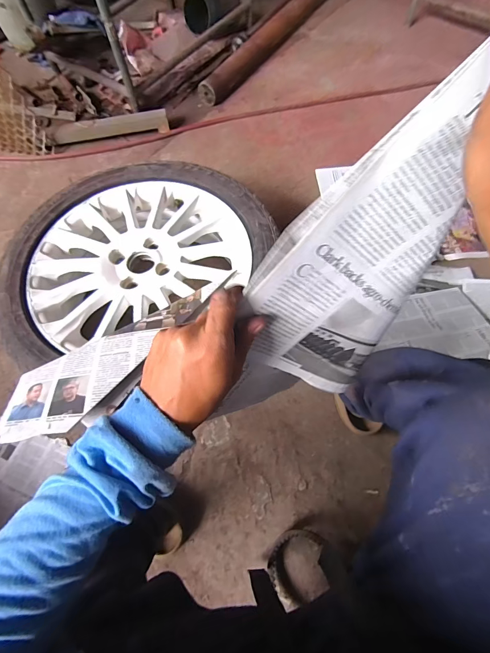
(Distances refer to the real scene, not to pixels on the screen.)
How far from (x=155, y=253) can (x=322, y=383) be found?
0.472 metres

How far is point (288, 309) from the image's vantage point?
25.9cm

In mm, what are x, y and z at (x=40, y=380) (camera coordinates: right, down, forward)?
(-319, 85, 512)

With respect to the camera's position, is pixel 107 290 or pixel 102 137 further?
pixel 102 137

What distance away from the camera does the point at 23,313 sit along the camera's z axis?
0.607 metres

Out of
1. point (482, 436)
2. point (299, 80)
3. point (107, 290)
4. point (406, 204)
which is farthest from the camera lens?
point (299, 80)

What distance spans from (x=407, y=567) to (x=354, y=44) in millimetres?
1728

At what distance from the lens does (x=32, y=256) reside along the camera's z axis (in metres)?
0.670

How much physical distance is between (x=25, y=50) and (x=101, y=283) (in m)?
1.536

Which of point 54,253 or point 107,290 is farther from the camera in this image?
point 54,253

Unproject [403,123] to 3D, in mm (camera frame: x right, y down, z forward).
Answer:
(87, -111, 180)

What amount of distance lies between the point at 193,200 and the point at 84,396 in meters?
0.483

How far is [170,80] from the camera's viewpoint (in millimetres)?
1200

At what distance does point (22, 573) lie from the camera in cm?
19.8

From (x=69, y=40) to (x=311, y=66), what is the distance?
0.982m

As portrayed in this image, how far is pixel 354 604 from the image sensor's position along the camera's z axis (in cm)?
36.3

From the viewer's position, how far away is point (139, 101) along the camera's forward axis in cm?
116.9

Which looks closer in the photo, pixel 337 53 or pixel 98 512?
pixel 98 512

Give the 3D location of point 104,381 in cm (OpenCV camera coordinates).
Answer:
(-21.1, 8.3, 49.4)

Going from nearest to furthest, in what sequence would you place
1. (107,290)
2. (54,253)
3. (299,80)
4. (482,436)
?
1. (482,436)
2. (107,290)
3. (54,253)
4. (299,80)

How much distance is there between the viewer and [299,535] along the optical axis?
0.599 m

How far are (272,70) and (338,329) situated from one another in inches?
58.34

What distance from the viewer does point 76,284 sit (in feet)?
2.151
